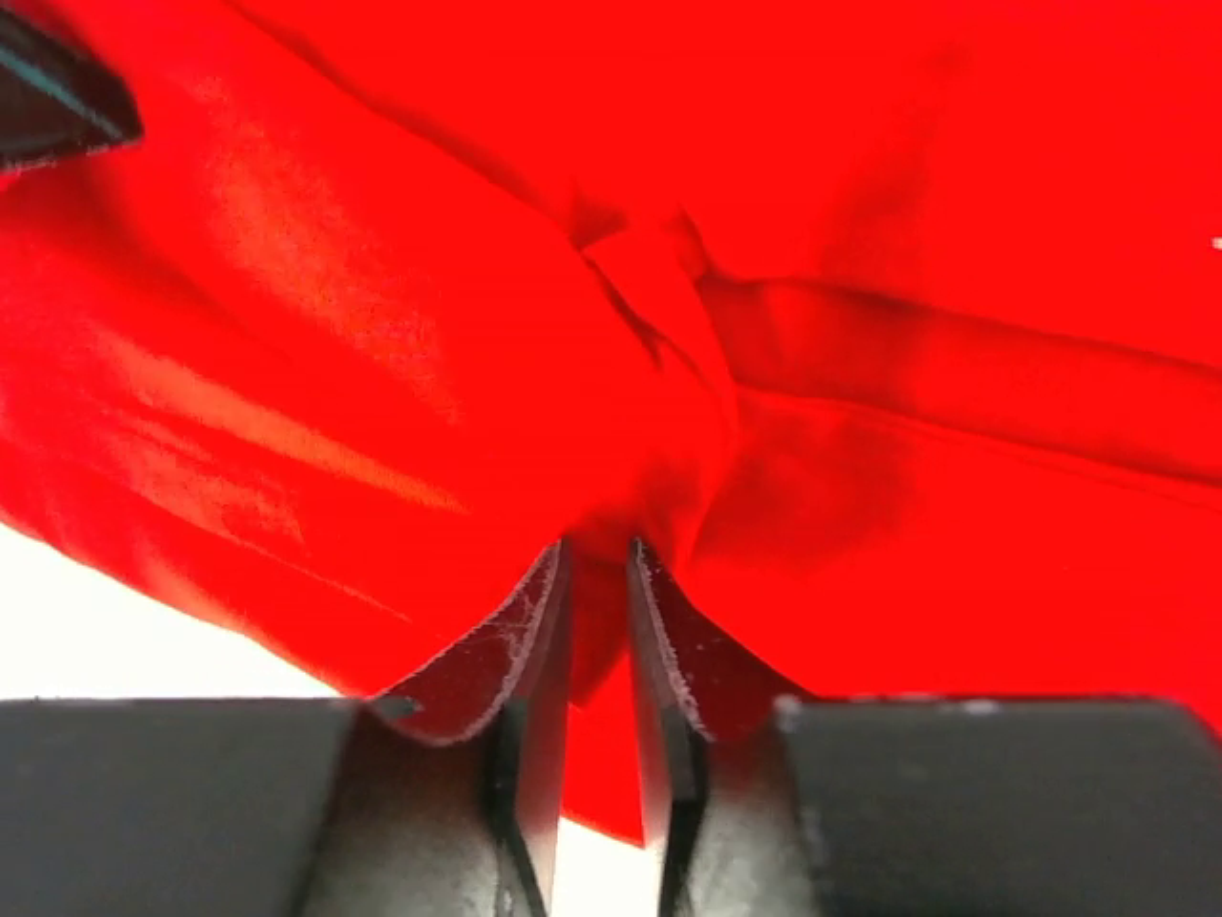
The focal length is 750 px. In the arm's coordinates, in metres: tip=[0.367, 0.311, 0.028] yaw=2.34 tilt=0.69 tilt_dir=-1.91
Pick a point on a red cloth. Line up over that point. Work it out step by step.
Red cloth: at (829, 297)
Going straight down, the gripper lands at: (604, 557)
Gap right in the image ≈ 0.040 m
Gap up in the image ≈ 0.052 m
Image right, in the arm's axes = (cos(yaw), sin(yaw)) = (cos(2.34), sin(2.34)) = (-0.696, 0.718)
Image up, in the arm's axes = (-sin(yaw), cos(yaw)) = (-0.718, -0.696)
Move = gap right × image right + gap up × image up = 0.040 × (-0.696, 0.718) + 0.052 × (-0.718, -0.696) = (-0.065, -0.007) m
New position = tip + move = (0.367, 0.311) + (-0.065, -0.007) = (0.302, 0.304) m
Distance to move = √((-0.065)² + (-0.007)²) = 0.065 m
Lined up before moving (within 0.02 m)? 0.065 ≥ 0.02, so no
